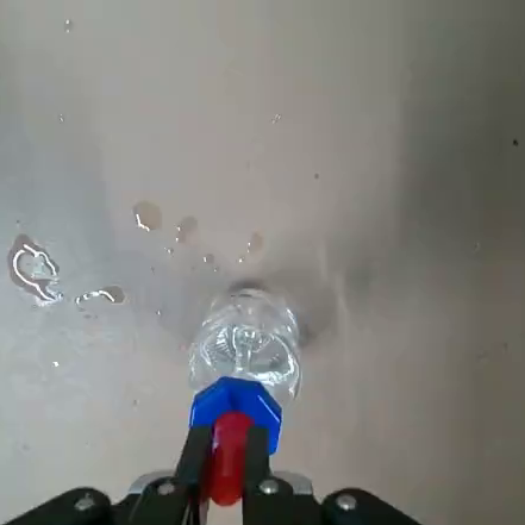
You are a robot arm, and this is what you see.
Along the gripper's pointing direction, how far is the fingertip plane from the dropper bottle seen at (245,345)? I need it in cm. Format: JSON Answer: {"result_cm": 6.3}
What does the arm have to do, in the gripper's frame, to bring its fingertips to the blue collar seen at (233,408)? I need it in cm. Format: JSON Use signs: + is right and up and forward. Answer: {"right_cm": 0.0, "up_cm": 0.8, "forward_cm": 1.5}
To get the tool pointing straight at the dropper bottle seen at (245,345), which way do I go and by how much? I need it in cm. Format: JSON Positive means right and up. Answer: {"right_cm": 0.3, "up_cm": 2.0}
